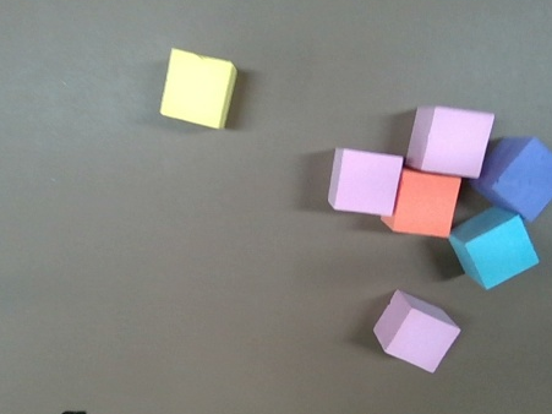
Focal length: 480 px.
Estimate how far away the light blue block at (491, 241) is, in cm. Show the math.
Actual span ≈ 7.6 cm
Edges: (478, 215), (510, 278)
Span in pixels = sqrt((510 - 478)^2 + (278 - 215)^2) = 71 px
Distance = focal length * actual span / span in pixels = 480 * 7.6 / 71 = 51.4 cm
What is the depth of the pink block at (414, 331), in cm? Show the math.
Actual span ≈ 8.3 cm
Edges: (382, 315), (448, 348)
Span in pixels = sqrt((448 - 382)^2 + (348 - 315)^2) = 74 px
Distance = focal length * actual span / span in pixels = 480 * 8.3 / 74 = 53.8 cm
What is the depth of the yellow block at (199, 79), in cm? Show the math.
Actual span ≈ 6.3 cm
Edges: (190, 122), (205, 56)
Span in pixels = sqrt((205 - 190)^2 + (122 - 56)^2) = 68 px
Distance = focal length * actual span / span in pixels = 480 * 6.3 / 68 = 44.5 cm
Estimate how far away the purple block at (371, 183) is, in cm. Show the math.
Actual span ≈ 6.6 cm
Edges: (332, 177), (397, 187)
Span in pixels = sqrt((397 - 332)^2 + (187 - 177)^2) = 66 px
Distance = focal length * actual span / span in pixels = 480 * 6.6 / 66 = 48.0 cm
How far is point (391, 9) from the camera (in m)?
0.487
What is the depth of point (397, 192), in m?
0.488
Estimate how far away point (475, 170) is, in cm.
47.2
